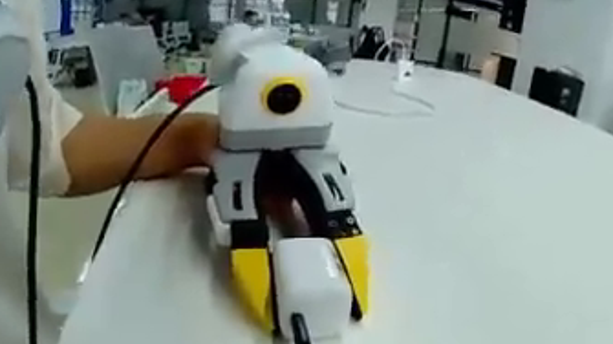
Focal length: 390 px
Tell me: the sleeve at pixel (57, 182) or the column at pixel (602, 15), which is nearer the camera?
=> the sleeve
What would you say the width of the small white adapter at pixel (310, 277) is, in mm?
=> 38 millimetres
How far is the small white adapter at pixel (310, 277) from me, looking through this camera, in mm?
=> 197 millimetres
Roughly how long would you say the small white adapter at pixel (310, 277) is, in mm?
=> 56 millimetres
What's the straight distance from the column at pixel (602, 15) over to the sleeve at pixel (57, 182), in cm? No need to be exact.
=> 319 centimetres
